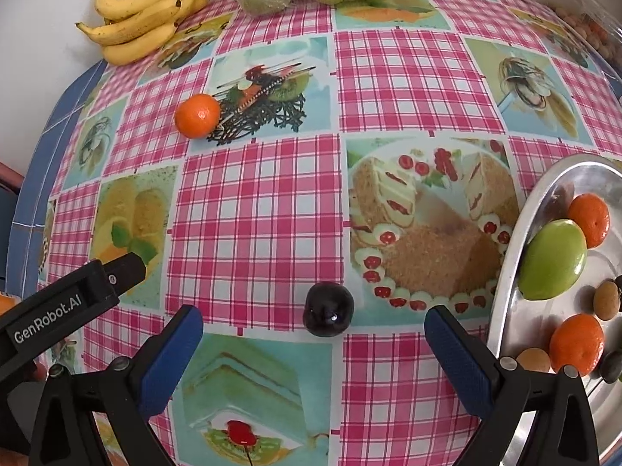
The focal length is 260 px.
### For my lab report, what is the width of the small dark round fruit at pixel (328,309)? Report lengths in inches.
The breadth of the small dark round fruit at pixel (328,309) is about 1.0 in.

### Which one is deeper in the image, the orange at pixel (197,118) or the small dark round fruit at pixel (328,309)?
In terms of distance to the camera, between the small dark round fruit at pixel (328,309) and the orange at pixel (197,118) the larger belongs to the orange.

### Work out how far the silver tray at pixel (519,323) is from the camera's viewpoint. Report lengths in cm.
Looking through the camera, the silver tray at pixel (519,323) is about 11.3 cm away.

